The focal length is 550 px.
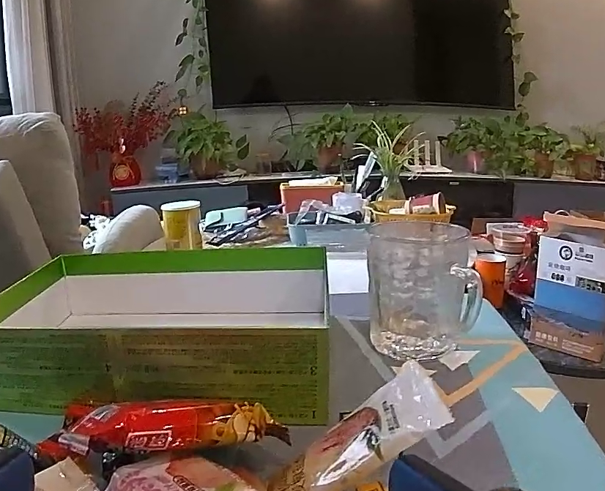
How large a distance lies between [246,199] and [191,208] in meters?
1.444

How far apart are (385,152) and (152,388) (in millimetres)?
1192

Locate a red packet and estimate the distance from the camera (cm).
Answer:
(162, 424), 23.7 cm

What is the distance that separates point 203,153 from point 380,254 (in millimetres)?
2259

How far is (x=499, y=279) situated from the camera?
103.0cm

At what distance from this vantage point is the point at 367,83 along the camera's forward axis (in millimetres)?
2632

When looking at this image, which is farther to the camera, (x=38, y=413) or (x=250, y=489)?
(x=38, y=413)

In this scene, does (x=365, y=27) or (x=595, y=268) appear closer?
(x=595, y=268)

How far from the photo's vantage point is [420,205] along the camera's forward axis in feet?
3.878

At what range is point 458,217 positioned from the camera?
2649 millimetres

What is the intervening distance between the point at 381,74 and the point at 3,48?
183.1cm

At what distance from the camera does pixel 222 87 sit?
2.618 m

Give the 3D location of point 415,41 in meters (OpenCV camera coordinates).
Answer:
(0.592, -1.034, 2.584)

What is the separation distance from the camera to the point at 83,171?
2592 millimetres

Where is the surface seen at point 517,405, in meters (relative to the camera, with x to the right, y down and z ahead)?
(0.154, 0.105, 0.349)

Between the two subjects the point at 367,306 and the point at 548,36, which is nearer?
the point at 367,306

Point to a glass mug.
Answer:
(417, 293)

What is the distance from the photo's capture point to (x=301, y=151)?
8.640 ft

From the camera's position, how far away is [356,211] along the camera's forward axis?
1.177 meters

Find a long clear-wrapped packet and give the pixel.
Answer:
(360,438)
